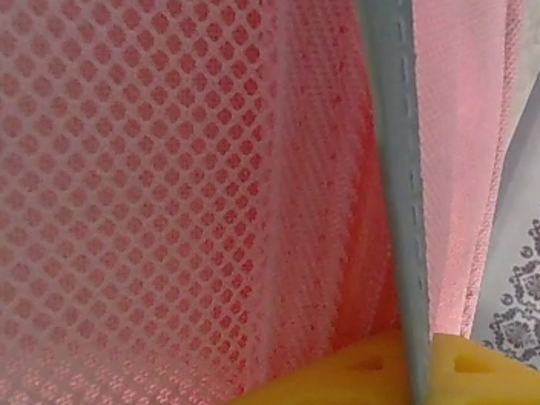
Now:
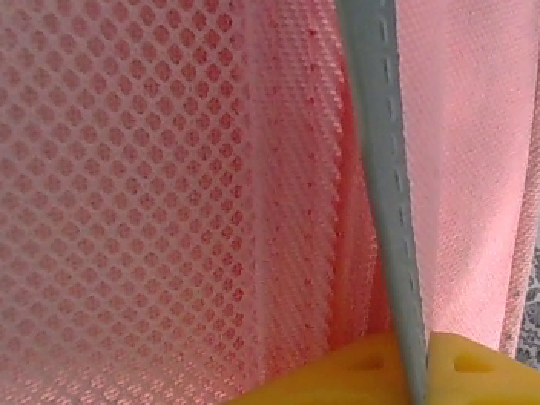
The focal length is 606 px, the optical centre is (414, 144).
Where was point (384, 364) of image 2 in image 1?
on the gripper
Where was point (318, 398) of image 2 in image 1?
on the gripper
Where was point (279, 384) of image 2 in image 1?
on the gripper
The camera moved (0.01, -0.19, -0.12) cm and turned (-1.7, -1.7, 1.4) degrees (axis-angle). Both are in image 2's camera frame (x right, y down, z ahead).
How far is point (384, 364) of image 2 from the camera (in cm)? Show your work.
In image 1: it moves with the camera, so can't triangulate
Depth by eye ~ 8.1 cm
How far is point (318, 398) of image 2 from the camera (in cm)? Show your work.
In image 1: it moves with the camera, so can't triangulate
Depth by eye ~ 7.2 cm
